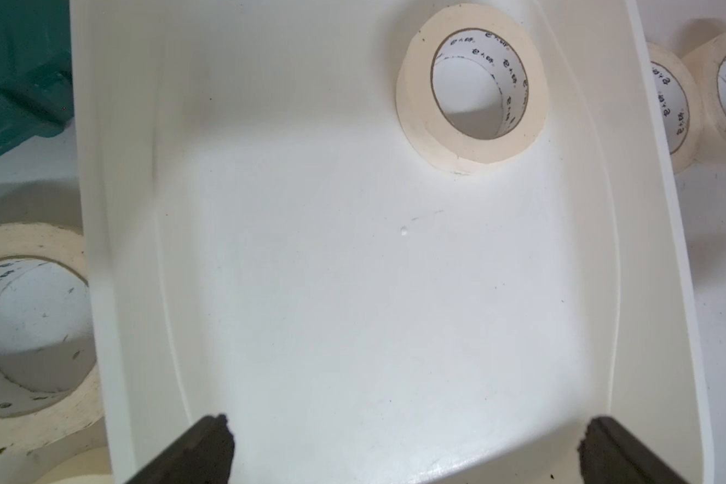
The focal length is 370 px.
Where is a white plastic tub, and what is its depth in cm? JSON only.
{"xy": [408, 318], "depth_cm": 28.2}
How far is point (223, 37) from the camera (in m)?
0.27
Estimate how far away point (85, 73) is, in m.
0.17
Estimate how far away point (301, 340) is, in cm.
26.3
